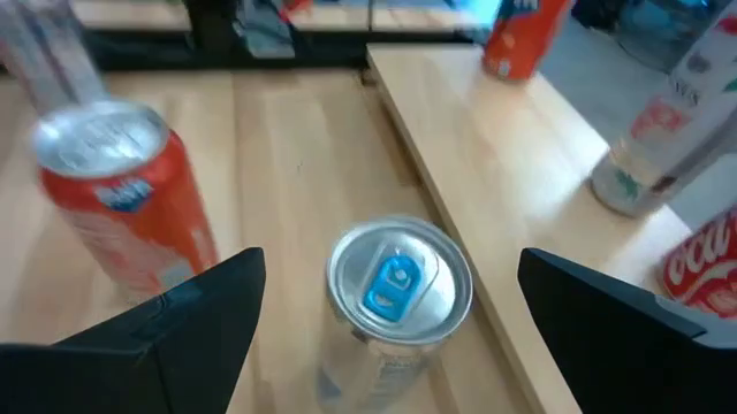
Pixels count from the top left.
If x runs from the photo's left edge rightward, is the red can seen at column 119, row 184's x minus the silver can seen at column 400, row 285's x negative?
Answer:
Yes.
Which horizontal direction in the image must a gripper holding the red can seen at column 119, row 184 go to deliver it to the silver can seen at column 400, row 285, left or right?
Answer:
Right.
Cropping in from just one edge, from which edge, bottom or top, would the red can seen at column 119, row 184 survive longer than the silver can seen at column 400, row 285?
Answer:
Bottom.
